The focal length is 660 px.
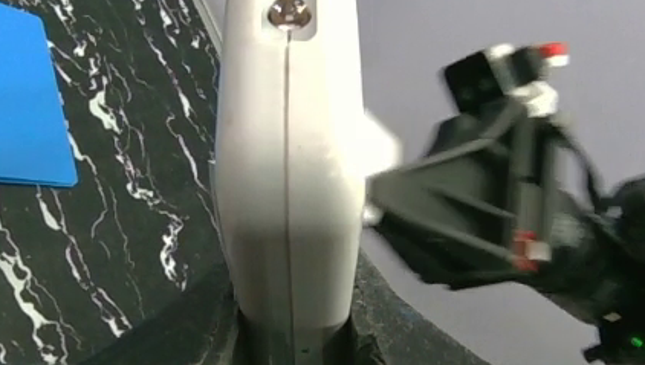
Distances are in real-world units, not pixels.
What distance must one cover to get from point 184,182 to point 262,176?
1.969ft

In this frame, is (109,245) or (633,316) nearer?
(633,316)

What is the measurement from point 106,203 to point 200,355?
1.659 ft

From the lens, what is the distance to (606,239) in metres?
0.380

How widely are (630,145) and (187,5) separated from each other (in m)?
0.528

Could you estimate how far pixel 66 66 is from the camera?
579mm

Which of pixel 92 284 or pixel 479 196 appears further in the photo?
pixel 92 284

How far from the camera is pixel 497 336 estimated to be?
0.828 meters

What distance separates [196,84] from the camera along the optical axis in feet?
2.436

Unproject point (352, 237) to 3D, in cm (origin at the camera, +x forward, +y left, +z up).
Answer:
(8.1, -0.4, -0.7)

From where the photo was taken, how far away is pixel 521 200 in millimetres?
336

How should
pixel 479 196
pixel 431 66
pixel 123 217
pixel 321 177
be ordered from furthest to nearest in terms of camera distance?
pixel 431 66, pixel 123 217, pixel 479 196, pixel 321 177

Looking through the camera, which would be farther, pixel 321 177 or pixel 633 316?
pixel 633 316

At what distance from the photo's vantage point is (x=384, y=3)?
78.7 cm

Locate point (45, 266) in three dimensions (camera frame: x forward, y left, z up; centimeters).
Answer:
(48.4, 20.5, -6.2)

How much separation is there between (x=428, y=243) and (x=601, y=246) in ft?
0.398

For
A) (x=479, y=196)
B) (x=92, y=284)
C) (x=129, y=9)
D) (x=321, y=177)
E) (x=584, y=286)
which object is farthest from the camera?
(x=129, y=9)

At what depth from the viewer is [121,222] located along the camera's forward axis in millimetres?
568

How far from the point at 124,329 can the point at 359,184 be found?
492mm

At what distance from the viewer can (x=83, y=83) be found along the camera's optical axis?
23.19 inches

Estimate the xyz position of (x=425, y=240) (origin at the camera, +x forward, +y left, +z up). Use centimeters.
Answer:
(32.4, -5.0, -2.8)

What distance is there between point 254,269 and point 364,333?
0.061 feet

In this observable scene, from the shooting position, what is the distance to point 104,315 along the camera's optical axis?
1.683 feet
